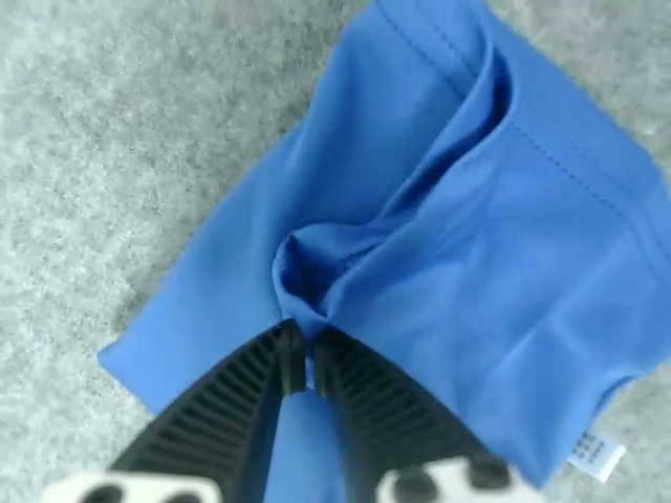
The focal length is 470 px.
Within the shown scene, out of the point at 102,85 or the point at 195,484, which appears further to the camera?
the point at 102,85

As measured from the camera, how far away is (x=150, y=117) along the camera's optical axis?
17.1 centimetres

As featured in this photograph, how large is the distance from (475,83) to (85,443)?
19.6cm

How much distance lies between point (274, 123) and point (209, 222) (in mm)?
49

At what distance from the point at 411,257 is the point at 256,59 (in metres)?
0.09

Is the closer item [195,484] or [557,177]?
[195,484]

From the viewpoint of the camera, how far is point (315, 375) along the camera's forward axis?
0.12 m

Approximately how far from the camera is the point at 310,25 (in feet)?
0.53

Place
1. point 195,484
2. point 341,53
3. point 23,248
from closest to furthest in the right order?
point 195,484 < point 341,53 < point 23,248

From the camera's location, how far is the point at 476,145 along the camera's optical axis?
5.03 inches

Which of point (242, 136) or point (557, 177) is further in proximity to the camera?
point (242, 136)

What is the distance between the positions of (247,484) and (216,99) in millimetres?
130

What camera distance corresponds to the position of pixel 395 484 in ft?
0.23

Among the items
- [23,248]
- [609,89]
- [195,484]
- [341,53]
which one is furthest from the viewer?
[23,248]

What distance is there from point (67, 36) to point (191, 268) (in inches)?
3.92

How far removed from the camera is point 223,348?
0.14m

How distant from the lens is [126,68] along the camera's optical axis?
168 millimetres

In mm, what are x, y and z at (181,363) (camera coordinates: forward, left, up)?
(148, 48, -35)

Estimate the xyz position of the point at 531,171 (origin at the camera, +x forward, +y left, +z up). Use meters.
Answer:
(0.134, -0.055, 0.023)

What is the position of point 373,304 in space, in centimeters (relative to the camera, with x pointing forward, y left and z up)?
(13.8, -1.1, -1.5)

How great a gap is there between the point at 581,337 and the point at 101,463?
187 mm

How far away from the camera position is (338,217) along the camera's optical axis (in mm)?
136

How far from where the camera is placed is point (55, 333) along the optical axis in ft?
0.61
